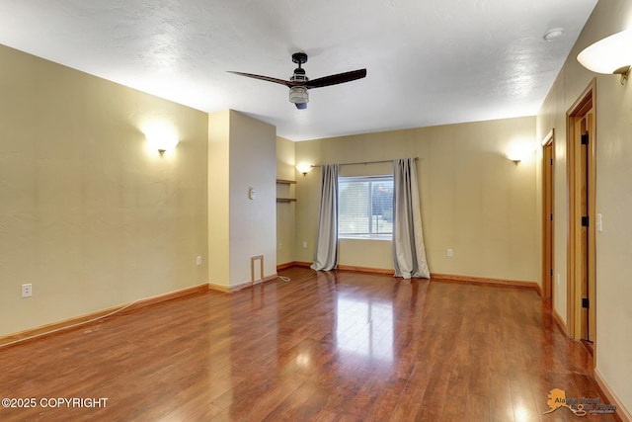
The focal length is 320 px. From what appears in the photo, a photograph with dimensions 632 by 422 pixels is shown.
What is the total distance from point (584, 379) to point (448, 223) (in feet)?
11.4

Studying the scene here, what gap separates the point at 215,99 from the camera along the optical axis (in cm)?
428

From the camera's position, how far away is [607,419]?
188cm

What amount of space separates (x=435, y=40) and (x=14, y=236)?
4171mm

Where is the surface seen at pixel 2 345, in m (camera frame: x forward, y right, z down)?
(2.82, -2.77, 1.19)

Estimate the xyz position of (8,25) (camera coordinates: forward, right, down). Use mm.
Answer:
(2529, -2436, -1470)

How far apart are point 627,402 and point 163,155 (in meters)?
4.88

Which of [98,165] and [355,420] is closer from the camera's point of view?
[355,420]

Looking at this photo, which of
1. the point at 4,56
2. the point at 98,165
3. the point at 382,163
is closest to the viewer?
the point at 4,56

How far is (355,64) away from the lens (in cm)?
324

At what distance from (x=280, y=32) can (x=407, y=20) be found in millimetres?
1008

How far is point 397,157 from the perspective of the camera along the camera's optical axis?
19.7 ft

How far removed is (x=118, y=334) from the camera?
3139 mm

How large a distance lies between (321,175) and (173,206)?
3.13 m

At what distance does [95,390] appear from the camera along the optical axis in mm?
2164

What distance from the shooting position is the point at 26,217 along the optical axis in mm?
2994

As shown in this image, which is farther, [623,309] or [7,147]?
[7,147]

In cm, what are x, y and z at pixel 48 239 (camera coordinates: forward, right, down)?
(315, -264, 28)

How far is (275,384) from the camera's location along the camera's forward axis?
2229 millimetres

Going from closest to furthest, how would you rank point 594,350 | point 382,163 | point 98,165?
point 594,350, point 98,165, point 382,163

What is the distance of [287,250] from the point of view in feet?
22.6

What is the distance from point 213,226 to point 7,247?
92.3 inches

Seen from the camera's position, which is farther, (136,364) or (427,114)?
(427,114)
